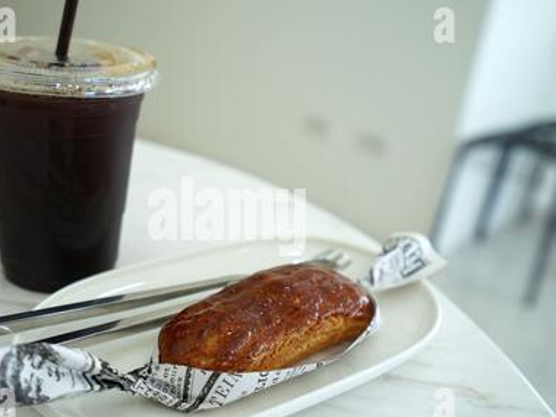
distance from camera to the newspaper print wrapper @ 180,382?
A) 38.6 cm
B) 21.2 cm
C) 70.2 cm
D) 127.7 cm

A)

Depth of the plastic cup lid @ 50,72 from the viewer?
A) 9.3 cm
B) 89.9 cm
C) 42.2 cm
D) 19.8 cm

C)

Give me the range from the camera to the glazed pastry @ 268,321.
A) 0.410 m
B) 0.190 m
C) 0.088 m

A)

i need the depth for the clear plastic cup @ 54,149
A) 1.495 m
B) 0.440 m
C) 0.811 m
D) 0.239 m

B)

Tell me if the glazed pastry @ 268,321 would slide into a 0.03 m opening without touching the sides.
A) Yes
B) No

B)

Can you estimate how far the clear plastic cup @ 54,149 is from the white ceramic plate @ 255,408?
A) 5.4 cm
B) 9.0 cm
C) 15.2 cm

C)

